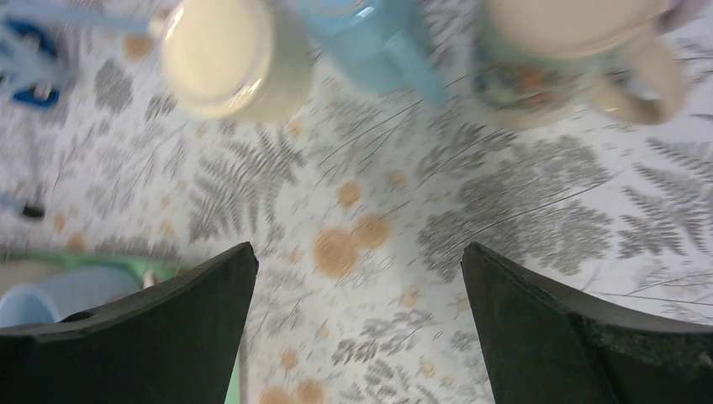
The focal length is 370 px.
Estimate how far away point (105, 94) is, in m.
0.41
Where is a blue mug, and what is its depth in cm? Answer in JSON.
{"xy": [370, 33], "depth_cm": 21.7}
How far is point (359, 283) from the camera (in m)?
0.33
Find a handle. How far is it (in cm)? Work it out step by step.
Location: (404, 54)
Opposite edges: (406, 79), (428, 62)
Apparent span = √((428 − 406)² + (79 − 62)²) = 28 px
Physical span ≈ 1.9 cm
Distance = focal length × physical span / apparent span = 370 × 1.9 / 28 = 25.1 cm
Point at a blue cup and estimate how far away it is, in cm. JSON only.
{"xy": [90, 281], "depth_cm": 36.0}
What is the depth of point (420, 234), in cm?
31.1
